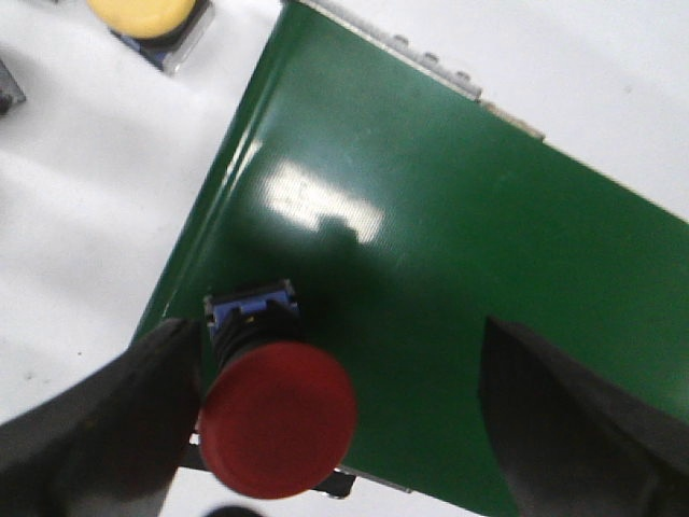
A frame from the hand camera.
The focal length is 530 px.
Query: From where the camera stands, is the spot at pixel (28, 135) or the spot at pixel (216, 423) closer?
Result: Of the spot at pixel (28, 135) and the spot at pixel (216, 423), the lower depth value goes to the spot at pixel (216, 423).
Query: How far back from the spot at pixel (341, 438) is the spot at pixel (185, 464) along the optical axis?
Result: The depth gap between the spot at pixel (341, 438) and the farther spot at pixel (185, 464) is 86 mm.
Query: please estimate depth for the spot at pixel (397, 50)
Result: The spot at pixel (397, 50) is at a depth of 195 mm.
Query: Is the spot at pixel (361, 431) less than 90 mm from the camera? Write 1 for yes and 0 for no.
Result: 0
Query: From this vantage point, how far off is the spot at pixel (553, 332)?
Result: The camera is separated from the spot at pixel (553, 332) by 223 mm.
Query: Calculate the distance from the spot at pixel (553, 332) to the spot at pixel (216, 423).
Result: Taking depth into account, the spot at pixel (553, 332) and the spot at pixel (216, 423) are 157 mm apart.
